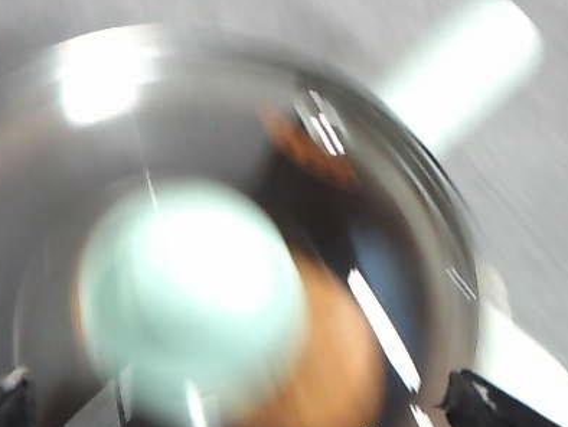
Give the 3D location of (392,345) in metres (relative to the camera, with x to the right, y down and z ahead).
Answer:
(0.030, 0.037, 0.183)

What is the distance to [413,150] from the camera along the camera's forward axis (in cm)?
19.2

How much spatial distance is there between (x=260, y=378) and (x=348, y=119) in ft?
0.28

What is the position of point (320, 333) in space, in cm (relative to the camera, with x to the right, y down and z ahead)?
(1.0, 3.3, 17.9)

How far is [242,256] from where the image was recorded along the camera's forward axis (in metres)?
0.14

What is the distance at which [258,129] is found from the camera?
196 mm

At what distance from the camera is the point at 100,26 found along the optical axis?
1.131 feet

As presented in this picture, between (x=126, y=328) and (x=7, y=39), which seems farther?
(x=7, y=39)

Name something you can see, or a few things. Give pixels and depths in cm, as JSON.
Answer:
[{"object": "knob", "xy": [189, 295], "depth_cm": 13.4}, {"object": "potato", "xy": [326, 374], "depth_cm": 17.6}]

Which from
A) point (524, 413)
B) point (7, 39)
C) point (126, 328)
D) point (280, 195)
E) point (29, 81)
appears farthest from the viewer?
point (7, 39)

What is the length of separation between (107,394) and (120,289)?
4.1cm

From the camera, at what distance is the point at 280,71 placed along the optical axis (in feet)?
0.64

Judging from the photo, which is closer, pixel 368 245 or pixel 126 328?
pixel 126 328

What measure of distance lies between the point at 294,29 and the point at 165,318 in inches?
10.33

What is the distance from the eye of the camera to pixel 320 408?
172 mm

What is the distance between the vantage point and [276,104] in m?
0.20

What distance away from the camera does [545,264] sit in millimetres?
345

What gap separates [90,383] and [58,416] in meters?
0.01
